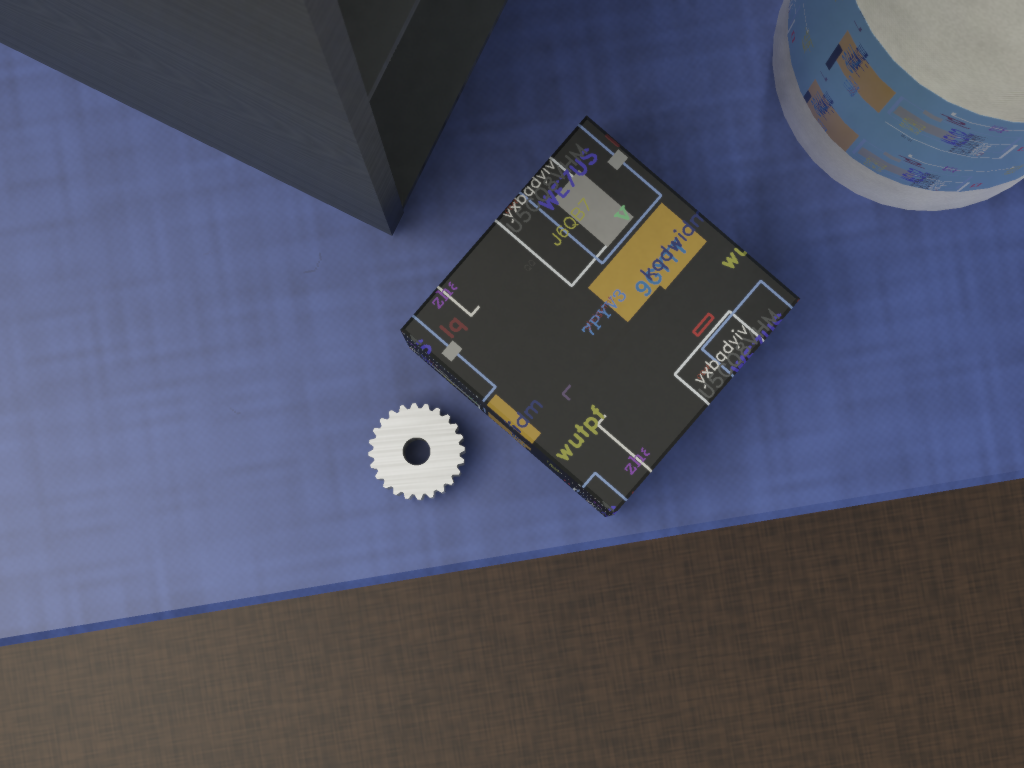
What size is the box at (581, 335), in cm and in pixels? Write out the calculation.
Real size ≈ 6.5 cm
Opposite edges: (502, 427), (693, 207)
Size in pixels = √((693 − 502)² + (427 − 207)²) = 291 px
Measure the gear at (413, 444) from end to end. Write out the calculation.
Real size ≈ 2.1 cm
Opposite edges: (399, 412), (435, 493)
Size in pixels = √((435 − 399)² + (493 − 412)²) = 89 px
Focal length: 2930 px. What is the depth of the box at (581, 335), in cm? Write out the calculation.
Distance = focal length × real size / size in pixels = 2930 × 6.5 / 291 = 65.4 cm
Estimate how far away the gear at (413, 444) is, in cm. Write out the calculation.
Distance = focal length × real size / size in pixels = 2930 × 2.1 / 89 = 69.1 cm
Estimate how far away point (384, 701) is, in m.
1.503
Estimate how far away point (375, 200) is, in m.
0.646
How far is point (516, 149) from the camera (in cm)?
71.8
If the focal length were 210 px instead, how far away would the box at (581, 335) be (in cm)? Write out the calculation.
Distance = focal length × real size / size in pixels = 210 × 6.5 / 291 = 4.7 cm
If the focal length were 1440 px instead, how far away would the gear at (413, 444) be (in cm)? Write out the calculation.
Distance = focal length × real size / size in pixels = 1440 × 2.1 / 89 = 34.0 cm
